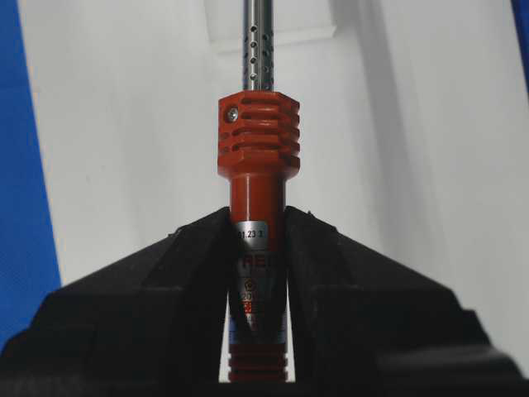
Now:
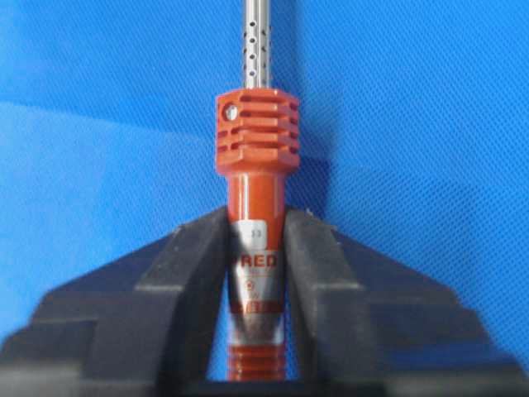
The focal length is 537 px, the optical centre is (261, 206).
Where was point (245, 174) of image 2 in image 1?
moved
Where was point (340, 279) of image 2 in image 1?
on the gripper
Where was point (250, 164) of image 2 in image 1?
moved
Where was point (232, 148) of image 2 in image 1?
moved
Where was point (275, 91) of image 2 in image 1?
moved
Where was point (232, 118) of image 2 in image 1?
moved
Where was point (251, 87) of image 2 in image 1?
moved
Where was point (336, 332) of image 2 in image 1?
on the gripper
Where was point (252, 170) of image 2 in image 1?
moved
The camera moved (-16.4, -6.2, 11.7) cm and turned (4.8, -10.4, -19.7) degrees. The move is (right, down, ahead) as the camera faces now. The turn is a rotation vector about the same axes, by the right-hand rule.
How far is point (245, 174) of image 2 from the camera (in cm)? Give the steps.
In image 1: it moved, so can't triangulate
Depth ~ 15.0 cm
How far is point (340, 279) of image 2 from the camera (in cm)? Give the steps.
In image 1: it moves with the camera, so can't triangulate
Depth ~ 8.9 cm
